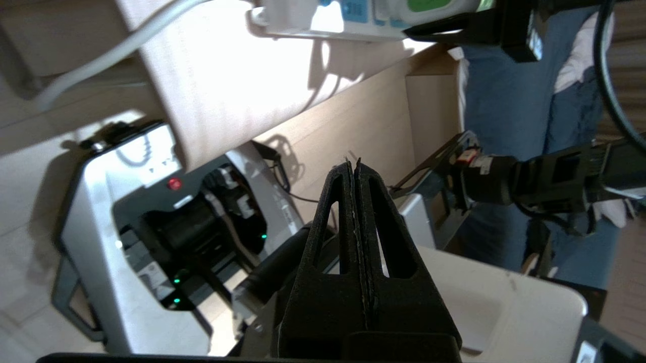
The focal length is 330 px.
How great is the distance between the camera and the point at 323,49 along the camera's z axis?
0.913ft

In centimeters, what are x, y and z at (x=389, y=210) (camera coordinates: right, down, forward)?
(2.2, 0.8, 10.8)

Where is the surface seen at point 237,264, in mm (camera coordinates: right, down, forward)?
(-211, 192, 815)

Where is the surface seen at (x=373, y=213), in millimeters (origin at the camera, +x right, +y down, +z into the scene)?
(17, 9, 113)

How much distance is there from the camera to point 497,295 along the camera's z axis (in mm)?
289

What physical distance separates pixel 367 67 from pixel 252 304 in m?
0.311

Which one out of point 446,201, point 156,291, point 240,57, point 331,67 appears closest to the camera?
point 240,57

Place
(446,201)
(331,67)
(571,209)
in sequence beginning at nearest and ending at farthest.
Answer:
(331,67)
(571,209)
(446,201)

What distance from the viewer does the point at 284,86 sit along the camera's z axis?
26.1 centimetres

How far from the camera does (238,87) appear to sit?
234 millimetres

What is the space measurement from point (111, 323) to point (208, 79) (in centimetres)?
63.4

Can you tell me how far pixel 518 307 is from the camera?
0.274m

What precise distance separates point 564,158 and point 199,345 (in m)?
0.828

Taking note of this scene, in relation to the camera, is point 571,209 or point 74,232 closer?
point 571,209

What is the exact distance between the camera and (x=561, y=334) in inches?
9.78

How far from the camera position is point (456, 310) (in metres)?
0.292

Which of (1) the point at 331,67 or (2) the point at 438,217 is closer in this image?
(1) the point at 331,67

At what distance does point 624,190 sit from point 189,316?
807mm

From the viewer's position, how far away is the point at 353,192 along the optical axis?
0.372ft

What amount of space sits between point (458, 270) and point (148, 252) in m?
0.617

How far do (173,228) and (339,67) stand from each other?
22.99 inches

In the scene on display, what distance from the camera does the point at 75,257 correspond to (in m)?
0.568

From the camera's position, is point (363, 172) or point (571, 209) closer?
point (363, 172)
